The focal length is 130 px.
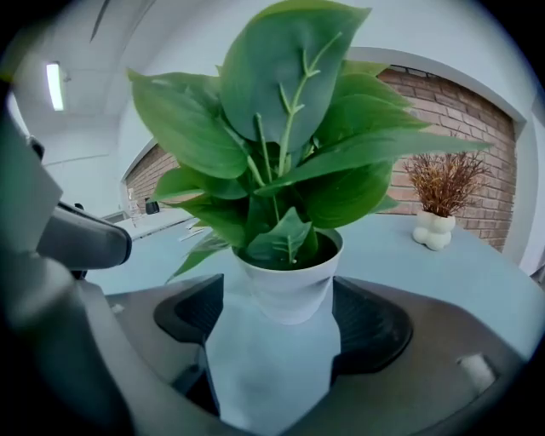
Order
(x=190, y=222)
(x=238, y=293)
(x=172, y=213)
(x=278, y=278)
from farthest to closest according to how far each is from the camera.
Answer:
(x=172, y=213)
(x=190, y=222)
(x=238, y=293)
(x=278, y=278)

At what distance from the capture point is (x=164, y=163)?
92.5 centimetres

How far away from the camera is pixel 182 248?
28.9 cm

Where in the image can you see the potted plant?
[285,197]

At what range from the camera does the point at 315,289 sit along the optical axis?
3.45 inches

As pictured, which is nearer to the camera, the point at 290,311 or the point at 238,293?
the point at 290,311

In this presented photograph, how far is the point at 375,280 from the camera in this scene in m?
0.148

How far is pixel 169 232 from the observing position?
1.359 ft

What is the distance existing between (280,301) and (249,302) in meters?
0.078

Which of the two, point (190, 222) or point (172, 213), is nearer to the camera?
point (190, 222)

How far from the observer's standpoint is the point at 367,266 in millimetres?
180

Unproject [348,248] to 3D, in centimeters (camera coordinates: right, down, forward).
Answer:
(15.5, 6.7, 24.1)

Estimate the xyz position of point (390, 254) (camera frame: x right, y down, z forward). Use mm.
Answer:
(228, 75, 195)

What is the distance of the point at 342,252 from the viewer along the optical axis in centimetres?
23.0

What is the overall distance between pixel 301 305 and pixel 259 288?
38 mm

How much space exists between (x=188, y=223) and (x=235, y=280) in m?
0.444

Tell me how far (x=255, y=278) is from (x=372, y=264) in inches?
8.26

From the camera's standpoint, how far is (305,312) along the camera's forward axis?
10.2 cm
